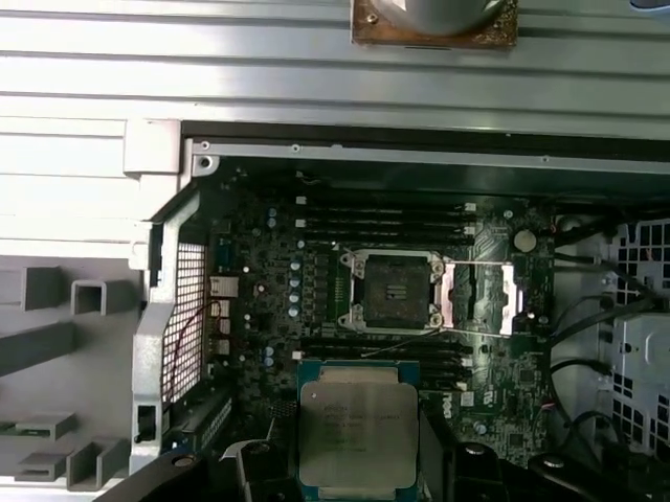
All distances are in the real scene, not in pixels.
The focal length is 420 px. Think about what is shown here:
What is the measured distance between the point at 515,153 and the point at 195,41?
32.8cm

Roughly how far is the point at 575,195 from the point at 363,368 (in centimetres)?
29.4

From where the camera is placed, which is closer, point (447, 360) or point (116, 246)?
point (447, 360)

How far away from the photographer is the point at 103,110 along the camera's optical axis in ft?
1.312

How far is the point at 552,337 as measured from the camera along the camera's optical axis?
1.177ft

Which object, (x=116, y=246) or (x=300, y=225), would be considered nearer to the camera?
(x=300, y=225)

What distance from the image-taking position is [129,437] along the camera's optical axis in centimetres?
39.0

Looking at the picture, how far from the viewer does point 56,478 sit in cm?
36.8

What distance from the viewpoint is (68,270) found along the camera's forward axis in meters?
0.392

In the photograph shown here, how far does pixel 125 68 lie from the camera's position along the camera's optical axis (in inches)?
15.76

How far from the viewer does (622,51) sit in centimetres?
40.0

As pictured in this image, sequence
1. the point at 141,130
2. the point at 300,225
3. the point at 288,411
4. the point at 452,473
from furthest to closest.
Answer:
the point at 300,225, the point at 141,130, the point at 288,411, the point at 452,473

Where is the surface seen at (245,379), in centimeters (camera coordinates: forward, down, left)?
(37.5, 11.2, 7.9)

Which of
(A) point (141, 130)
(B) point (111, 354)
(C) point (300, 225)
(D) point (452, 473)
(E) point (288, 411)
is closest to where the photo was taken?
(D) point (452, 473)

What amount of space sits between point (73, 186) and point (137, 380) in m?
0.263

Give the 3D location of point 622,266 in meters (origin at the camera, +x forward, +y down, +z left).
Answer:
(0.374, 0.010, -0.263)

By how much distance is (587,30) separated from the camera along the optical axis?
1.314 feet

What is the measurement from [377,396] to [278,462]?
0.182 ft

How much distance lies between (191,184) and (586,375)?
386mm

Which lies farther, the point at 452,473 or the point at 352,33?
the point at 352,33

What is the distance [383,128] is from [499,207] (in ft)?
0.637

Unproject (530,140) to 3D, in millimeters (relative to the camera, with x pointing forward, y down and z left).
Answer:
(227, -63, -108)

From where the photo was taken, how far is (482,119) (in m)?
0.400
